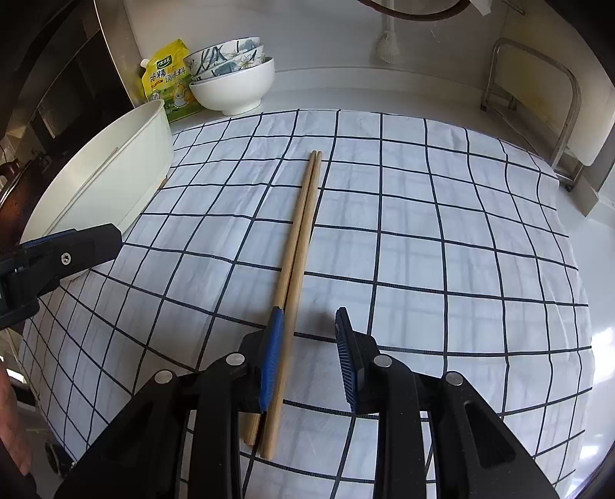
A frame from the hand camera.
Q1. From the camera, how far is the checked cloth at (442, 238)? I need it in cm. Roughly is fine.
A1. 15 centimeters

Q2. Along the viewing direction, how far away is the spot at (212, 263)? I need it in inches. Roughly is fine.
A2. 6 inches

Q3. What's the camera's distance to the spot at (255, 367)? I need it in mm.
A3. 76 millimeters

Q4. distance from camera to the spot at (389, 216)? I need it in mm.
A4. 165 millimeters

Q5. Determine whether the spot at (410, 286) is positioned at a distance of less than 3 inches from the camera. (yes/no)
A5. no

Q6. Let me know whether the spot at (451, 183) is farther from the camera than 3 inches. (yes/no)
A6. yes

